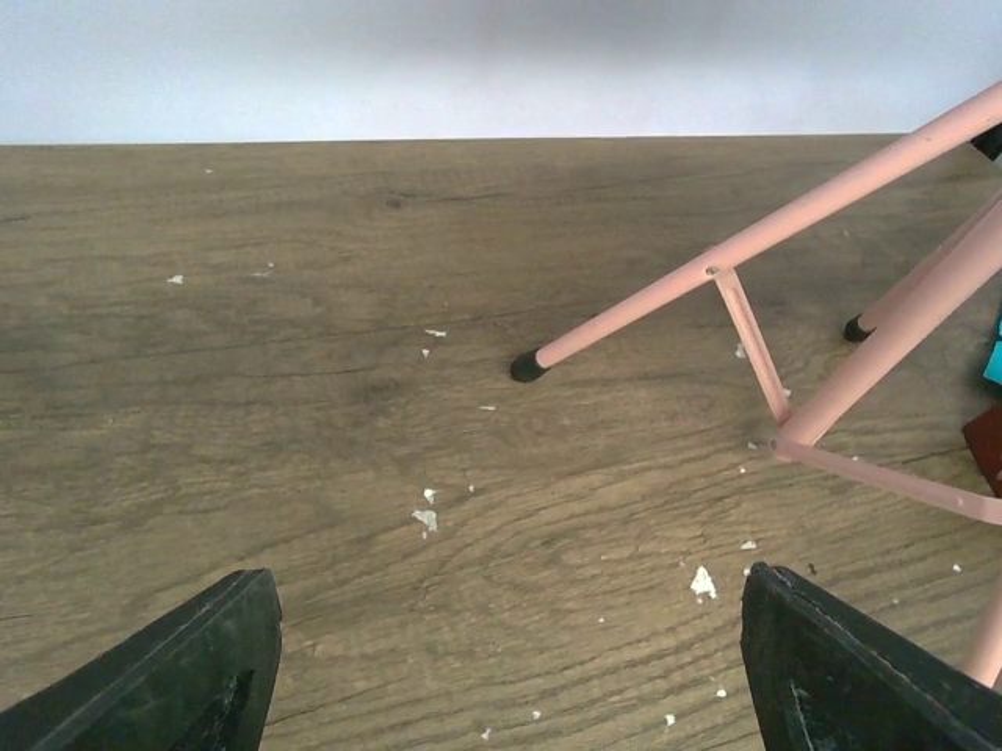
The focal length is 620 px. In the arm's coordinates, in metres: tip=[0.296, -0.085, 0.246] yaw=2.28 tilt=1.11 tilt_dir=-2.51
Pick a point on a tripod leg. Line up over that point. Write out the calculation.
Tripod leg: pixel (965, 121)
Going straight down, the gripper lands: below the image
Offset right in the image ≈ 0.168 m
Offset up in the image ≈ 0.181 m
Image right, in the arm's axes = (cos(yaw), sin(yaw)) = (cos(2.28), sin(2.28)) = (-0.651, 0.759)
Image up, in the arm's axes = (-sin(yaw), cos(yaw)) = (-0.759, -0.651)
Move = offset right × image right + offset up × image up = 0.168 × (-0.651, 0.759) + 0.181 × (-0.759, -0.651) = (-0.247, 0.010) m
Target = tip + move = (0.296, -0.085) + (-0.247, 0.010) = (0.049, -0.075) m
Distance to move = √((-0.247)² + 0.010²) = 0.247 m
Lined up before the move (within 0.02 m)? 0.247 ≥ 0.02, so no
